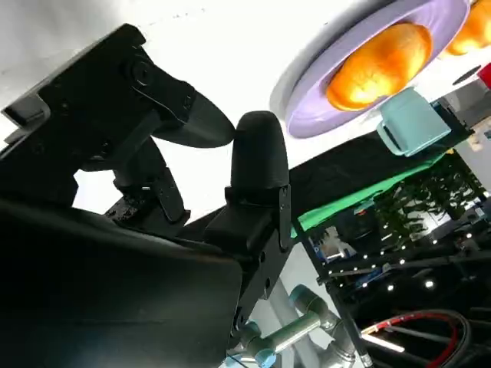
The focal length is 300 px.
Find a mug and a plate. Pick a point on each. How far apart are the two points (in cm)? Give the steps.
Mug: at (410, 123), depth ≈ 48.1 cm
Plate: at (307, 115), depth ≈ 35.6 cm
Gap across the image ≈ 19.2 cm
Depth gap = 48.1 - 35.6 = 12.5 cm
Straight-line distance = √(gap across the image² + depth gap²) = √(19.2² + 12.5²) = 22.9 cm
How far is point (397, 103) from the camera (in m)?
0.492
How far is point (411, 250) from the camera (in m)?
4.428
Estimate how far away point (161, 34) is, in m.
0.160
